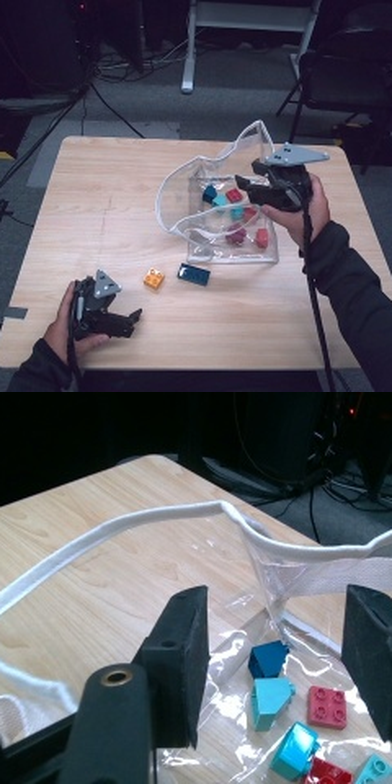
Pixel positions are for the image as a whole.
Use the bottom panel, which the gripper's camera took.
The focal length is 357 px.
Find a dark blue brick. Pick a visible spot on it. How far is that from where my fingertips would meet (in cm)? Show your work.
Where the fingertips would meet: at (276, 608), depth ≈ 11.2 cm
Dark blue brick: at (268, 657), depth ≈ 30.8 cm
Forward = object depth − fingertip depth = 30.8 − 11.2 = 19.6 cm
Right of the fingertips ≈ 0.9 cm
Down from the fingertips ≈ 5.3 cm
Straight-line distance = √(forward² + right² + down²) = √(19.6² + 0.9² + 5.3²) = 20.3 cm
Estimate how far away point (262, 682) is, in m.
0.29
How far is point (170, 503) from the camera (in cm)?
50.5
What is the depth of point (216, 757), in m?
0.28
